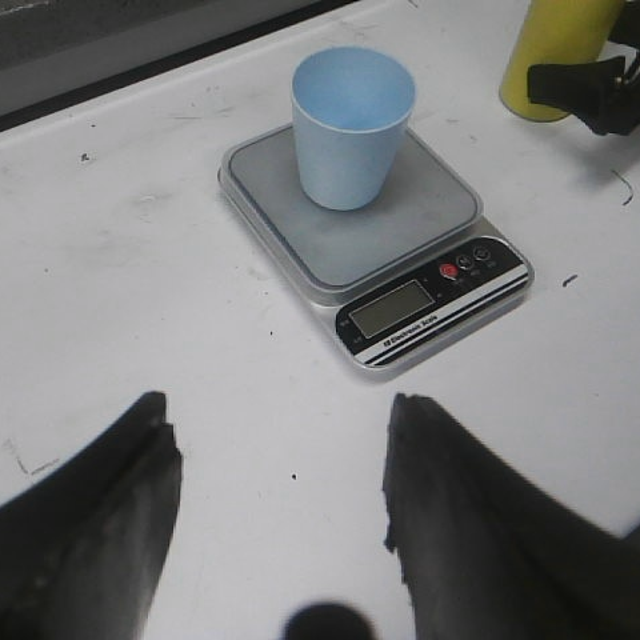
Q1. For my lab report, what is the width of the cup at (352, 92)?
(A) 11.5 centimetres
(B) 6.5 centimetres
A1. (B)

